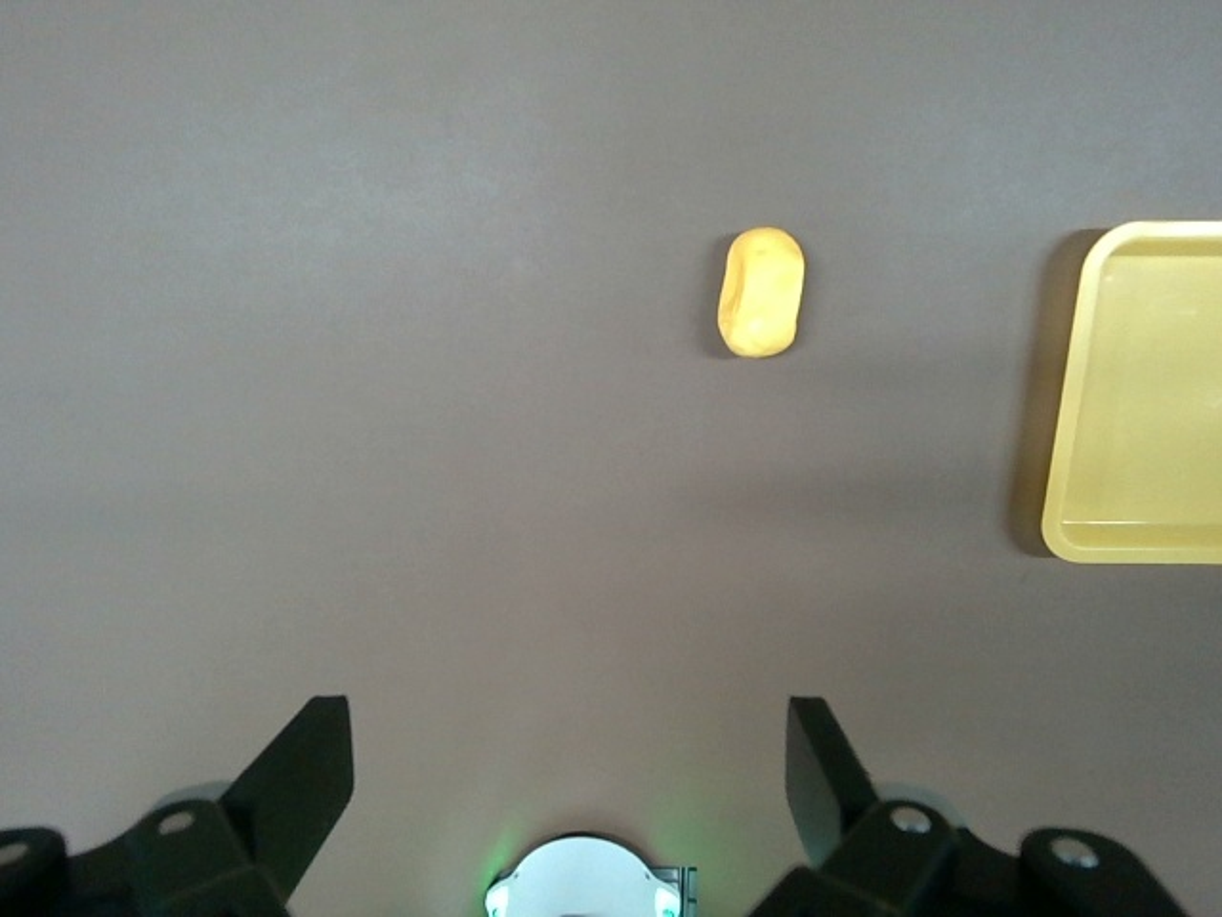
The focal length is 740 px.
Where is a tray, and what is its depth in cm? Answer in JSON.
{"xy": [1135, 476], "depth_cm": 58.7}
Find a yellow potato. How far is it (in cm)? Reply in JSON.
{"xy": [760, 287], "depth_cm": 52.4}
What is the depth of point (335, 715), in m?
0.145
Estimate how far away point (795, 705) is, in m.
0.146
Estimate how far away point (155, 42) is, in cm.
53.3
